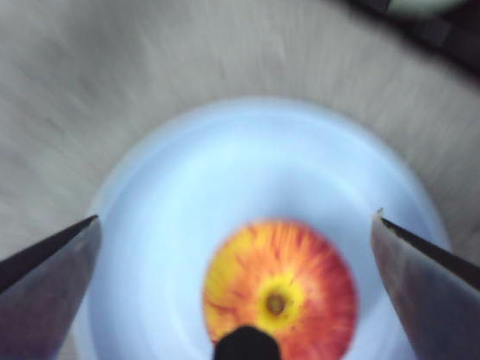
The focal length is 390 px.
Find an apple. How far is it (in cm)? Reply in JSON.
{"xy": [278, 279], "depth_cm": 17.2}
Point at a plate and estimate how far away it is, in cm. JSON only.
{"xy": [233, 162], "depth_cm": 24.9}
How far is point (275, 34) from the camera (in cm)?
28.3
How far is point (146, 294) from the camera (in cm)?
22.7
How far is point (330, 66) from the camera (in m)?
0.272
